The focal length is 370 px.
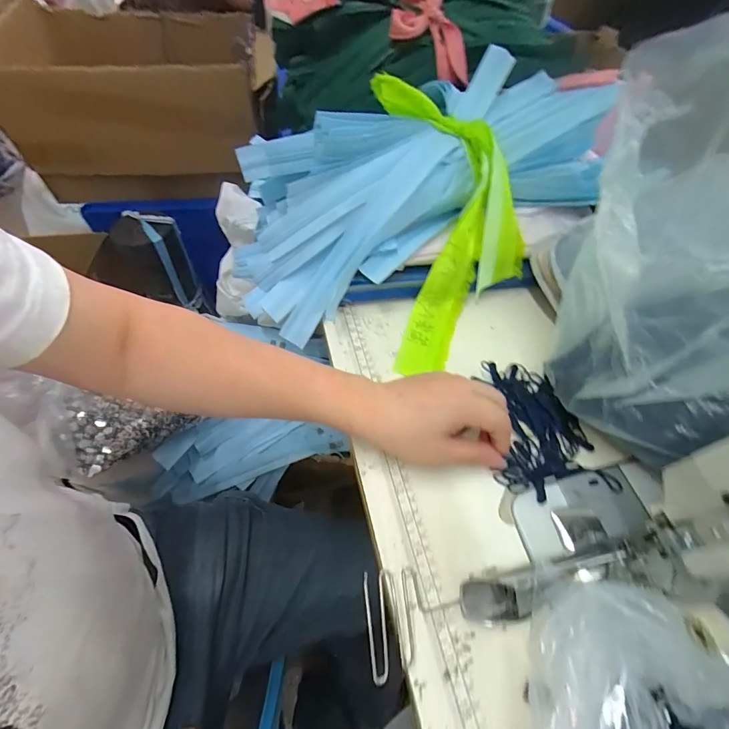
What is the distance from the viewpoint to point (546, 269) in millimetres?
421

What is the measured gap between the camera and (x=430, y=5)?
474 millimetres

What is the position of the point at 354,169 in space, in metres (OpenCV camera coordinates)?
(-0.010, -0.202, 0.386)

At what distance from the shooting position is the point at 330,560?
47.9cm

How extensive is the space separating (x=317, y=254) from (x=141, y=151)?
658 millimetres

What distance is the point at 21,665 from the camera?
0.219 meters

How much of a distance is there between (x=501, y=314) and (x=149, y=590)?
1.552 feet

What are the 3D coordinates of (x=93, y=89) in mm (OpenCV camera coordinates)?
(-518, -524, 709)

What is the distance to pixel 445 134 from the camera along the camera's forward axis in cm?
41.3

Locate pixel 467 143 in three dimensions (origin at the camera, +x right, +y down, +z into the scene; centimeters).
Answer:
(11.6, -24.7, 41.6)

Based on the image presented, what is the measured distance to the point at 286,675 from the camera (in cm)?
80.8

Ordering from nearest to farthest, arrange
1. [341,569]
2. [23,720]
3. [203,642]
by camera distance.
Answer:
[23,720], [203,642], [341,569]

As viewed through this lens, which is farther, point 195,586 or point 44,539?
point 195,586

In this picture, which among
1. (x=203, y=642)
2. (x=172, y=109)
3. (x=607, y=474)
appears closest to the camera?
(x=607, y=474)

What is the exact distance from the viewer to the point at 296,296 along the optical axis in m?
0.419

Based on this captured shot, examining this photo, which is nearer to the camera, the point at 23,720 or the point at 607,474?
the point at 23,720

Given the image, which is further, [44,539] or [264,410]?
[264,410]

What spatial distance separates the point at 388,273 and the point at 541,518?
28.7 centimetres

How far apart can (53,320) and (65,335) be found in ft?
0.132

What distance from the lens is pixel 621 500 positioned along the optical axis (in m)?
0.336

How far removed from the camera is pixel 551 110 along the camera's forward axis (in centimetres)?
43.2

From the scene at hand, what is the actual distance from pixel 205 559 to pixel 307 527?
12.6 cm

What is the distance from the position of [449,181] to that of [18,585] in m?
0.492
